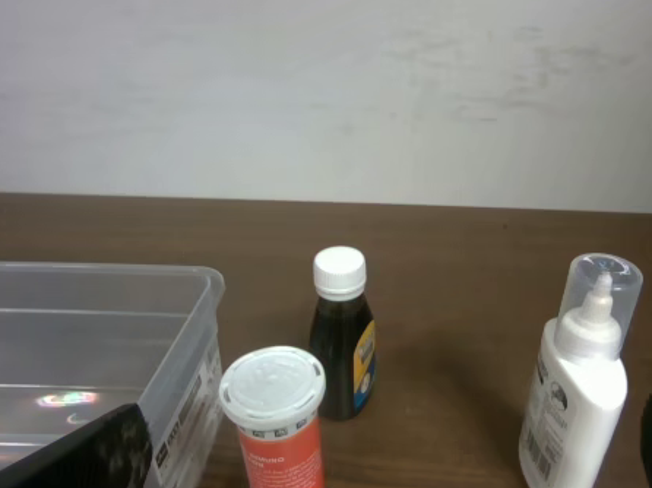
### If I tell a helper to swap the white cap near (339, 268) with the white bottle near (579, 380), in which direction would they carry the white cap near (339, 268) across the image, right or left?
right

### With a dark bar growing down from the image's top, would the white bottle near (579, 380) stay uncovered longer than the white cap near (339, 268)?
yes

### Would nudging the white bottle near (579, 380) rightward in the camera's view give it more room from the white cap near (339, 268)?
yes

